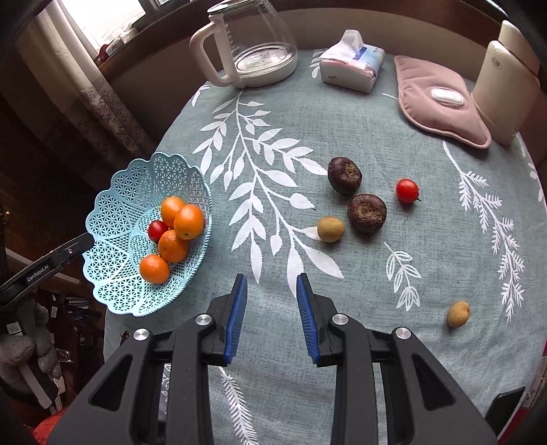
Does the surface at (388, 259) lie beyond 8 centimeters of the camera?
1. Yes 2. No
1
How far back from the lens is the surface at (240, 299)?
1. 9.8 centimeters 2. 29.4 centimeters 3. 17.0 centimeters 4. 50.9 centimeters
1
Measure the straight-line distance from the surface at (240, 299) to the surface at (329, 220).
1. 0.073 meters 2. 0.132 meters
2
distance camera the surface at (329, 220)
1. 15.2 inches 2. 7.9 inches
2
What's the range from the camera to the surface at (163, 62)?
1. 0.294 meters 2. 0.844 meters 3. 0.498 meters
3
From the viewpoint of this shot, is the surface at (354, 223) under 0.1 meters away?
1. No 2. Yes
1
